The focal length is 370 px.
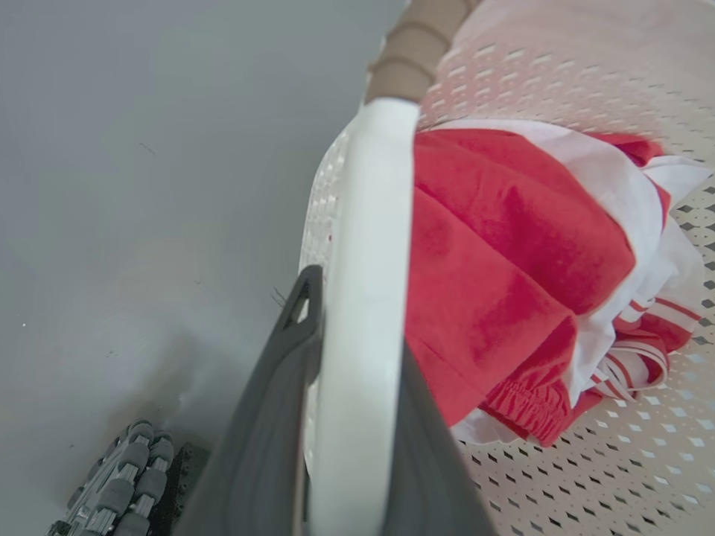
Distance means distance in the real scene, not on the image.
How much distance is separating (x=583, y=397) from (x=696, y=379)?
0.068 meters

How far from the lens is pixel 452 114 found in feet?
0.521

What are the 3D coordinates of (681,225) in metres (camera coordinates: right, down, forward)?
(0.194, -0.026, 0.228)

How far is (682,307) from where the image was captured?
23.4cm

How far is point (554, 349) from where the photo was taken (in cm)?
13.8

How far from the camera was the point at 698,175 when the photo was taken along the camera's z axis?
20.3 cm

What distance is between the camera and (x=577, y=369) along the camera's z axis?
0.632ft

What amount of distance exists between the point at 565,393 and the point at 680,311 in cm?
13.0

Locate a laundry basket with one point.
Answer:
[690, 88]

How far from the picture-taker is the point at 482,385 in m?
0.119

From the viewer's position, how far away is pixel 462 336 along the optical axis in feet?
0.398

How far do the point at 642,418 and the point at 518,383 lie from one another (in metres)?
0.153

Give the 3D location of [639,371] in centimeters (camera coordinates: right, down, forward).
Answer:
(17.2, 6.3, 23.5)

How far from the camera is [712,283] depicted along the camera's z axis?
8.99 inches
